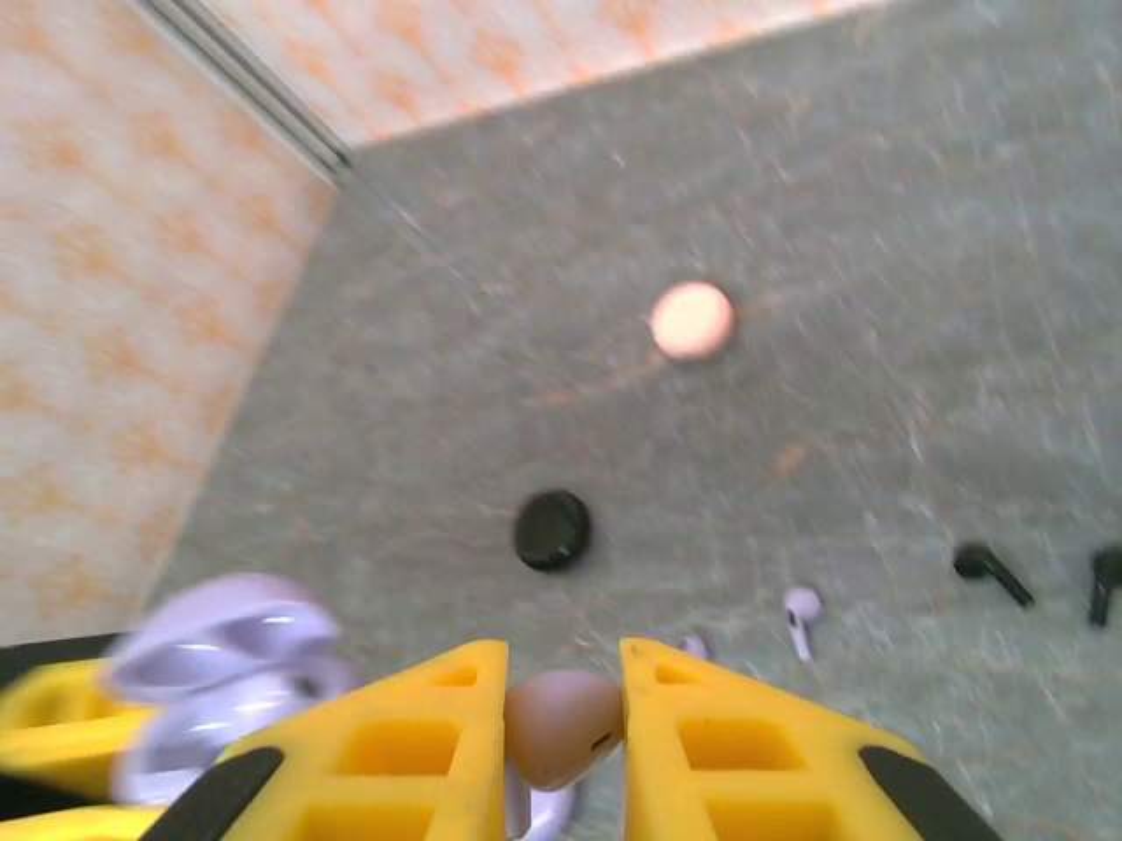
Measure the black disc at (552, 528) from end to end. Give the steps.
True size ≈ 4.5 cm
Edges: (552, 491), (552, 568)
Size in pixels = 568 - 491 = 77 px
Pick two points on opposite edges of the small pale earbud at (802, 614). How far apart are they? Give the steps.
True size ≈ 3.3 cm
Edges: (802, 587), (802, 661)
Size in pixels = 661 - 587 = 74 px
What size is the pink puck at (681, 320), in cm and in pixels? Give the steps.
True size ≈ 5.0 cm
Edges: (651, 320), (733, 320)
Size in pixels = 733 - 651 = 82 px
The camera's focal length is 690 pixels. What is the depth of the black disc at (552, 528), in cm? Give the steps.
Depth = focal length · true size / size in pixels = 690 · 4.5 / 77 = 40.3 cm
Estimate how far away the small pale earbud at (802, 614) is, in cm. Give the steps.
Depth = focal length · true size / size in pixels = 690 · 3.3 / 74 = 30.8 cm
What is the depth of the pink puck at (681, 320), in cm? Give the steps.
Depth = focal length · true size / size in pixels = 690 · 5.0 / 82 = 42.1 cm
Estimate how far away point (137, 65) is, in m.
0.667
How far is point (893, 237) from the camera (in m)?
0.387
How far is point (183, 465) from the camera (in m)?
0.714
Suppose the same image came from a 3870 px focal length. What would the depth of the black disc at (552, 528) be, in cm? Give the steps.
Depth = focal length · true size / size in pixels = 3870 · 4.5 / 77 = 226.2 cm
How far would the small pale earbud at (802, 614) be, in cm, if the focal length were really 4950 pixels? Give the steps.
Depth = focal length · true size / size in pixels = 4950 · 3.3 / 74 = 220.7 cm
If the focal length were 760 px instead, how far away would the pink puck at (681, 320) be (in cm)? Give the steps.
Depth = focal length · true size / size in pixels = 760 · 5.0 / 82 = 46.3 cm
